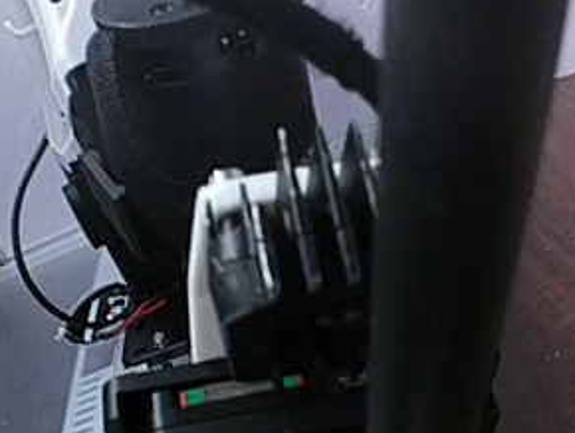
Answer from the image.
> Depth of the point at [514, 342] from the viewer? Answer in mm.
Around 374 mm
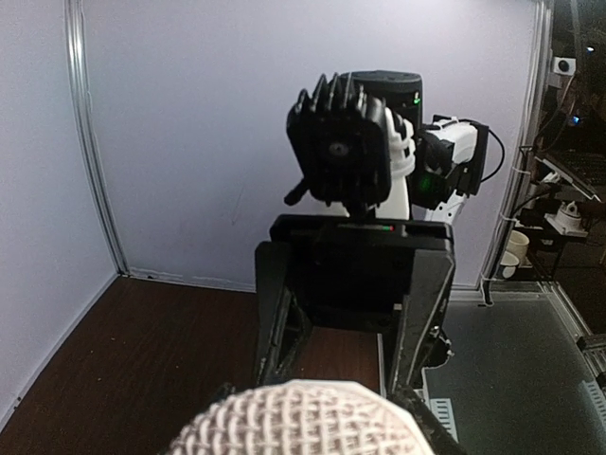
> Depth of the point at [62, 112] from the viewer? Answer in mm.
Around 562 mm
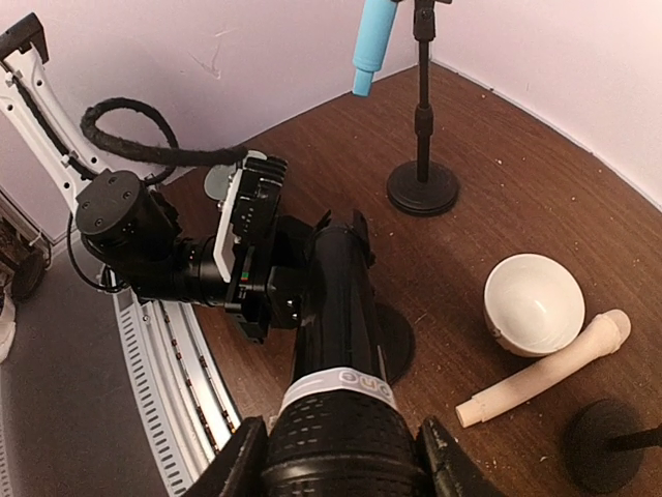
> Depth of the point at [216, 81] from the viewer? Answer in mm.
Around 610 mm
